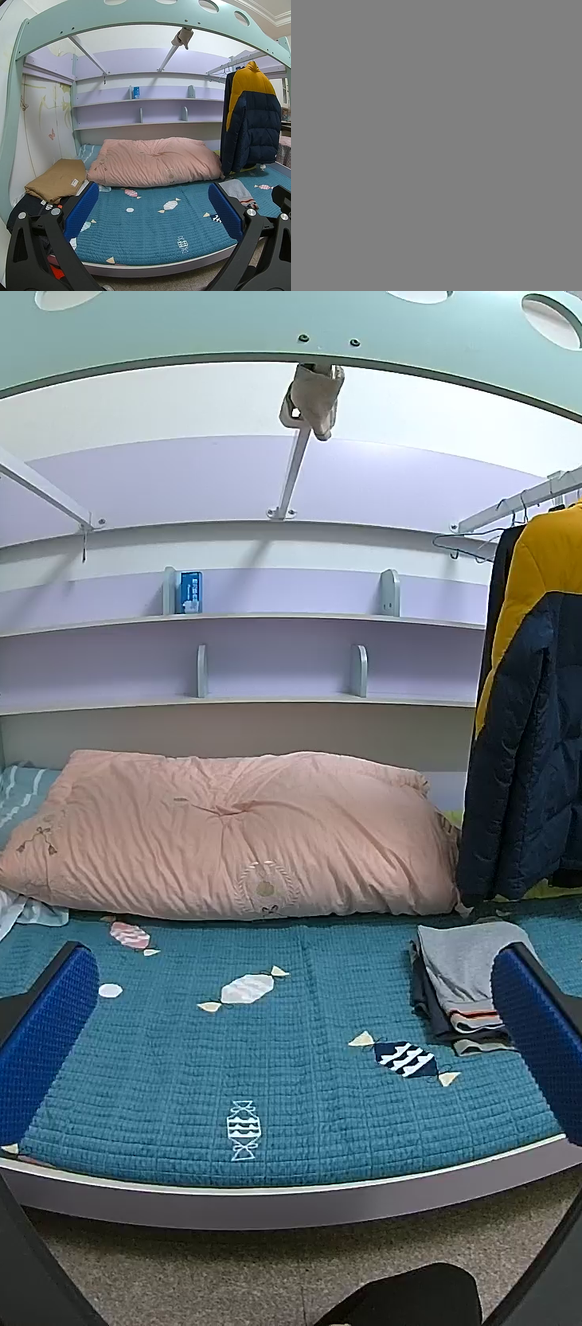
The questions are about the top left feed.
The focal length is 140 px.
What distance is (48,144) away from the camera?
0.90 metres

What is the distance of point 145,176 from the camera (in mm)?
890

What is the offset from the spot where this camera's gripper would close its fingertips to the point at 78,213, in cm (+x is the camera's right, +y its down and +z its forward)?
(-5.5, 1.4, -5.1)

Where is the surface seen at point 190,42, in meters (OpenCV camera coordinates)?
(0.503, -1.206, 1.206)

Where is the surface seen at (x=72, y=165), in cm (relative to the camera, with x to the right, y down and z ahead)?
(-53.9, 14.8, 91.2)

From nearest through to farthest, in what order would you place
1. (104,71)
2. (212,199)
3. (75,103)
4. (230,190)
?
(212,199) → (230,190) → (104,71) → (75,103)

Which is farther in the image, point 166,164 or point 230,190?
point 166,164

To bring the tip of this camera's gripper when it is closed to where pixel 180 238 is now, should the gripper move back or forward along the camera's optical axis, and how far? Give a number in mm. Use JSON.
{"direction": "forward", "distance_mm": 362}

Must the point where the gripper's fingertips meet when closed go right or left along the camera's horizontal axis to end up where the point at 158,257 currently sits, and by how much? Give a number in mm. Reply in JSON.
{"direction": "right", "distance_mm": 38}

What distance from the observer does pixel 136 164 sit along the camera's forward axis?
3.053 feet

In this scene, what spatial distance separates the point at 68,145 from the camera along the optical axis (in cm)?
124.5

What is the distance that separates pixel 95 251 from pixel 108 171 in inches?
21.56

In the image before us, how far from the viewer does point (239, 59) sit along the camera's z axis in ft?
2.45

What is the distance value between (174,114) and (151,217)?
1.07 meters

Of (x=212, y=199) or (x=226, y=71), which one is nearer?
(x=212, y=199)

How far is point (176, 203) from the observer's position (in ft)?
2.46

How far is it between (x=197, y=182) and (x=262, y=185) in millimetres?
534

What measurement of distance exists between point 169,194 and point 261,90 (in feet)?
3.22

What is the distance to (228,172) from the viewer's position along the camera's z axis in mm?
808

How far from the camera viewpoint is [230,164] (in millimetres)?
782

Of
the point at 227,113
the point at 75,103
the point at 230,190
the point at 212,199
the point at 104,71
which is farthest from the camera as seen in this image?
the point at 75,103

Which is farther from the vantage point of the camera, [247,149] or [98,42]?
[98,42]

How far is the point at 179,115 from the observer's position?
1.41 m

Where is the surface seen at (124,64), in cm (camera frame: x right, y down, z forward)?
(-23.4, -85.3, 126.2)

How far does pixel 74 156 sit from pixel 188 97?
1396 millimetres

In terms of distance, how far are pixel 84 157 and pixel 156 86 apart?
3.413 ft

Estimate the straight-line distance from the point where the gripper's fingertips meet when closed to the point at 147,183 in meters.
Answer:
0.79
